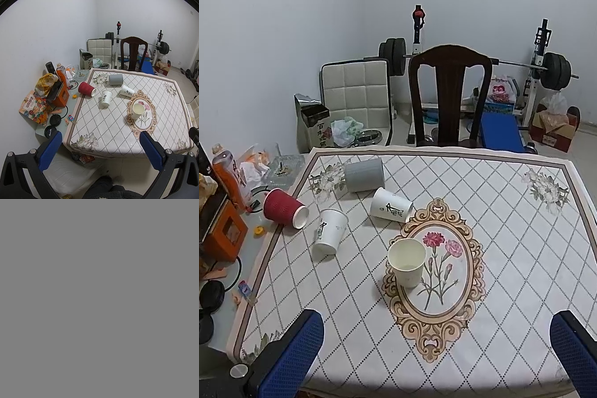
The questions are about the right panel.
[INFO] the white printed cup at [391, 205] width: 6 centimetres
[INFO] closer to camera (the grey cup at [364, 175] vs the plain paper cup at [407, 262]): the plain paper cup
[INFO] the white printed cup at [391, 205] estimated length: 10 centimetres
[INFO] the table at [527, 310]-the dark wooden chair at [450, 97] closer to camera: the table
